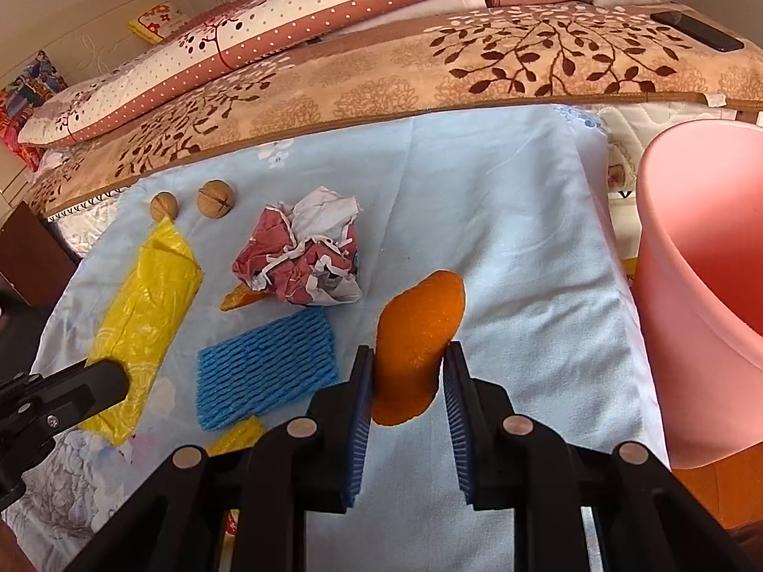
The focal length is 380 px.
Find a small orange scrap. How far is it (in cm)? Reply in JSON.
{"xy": [418, 322], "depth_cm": 11.7}
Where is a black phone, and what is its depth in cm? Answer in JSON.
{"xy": [693, 28], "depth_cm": 36.6}
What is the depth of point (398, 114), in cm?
42.6
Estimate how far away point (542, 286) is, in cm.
19.3
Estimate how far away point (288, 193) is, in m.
0.312
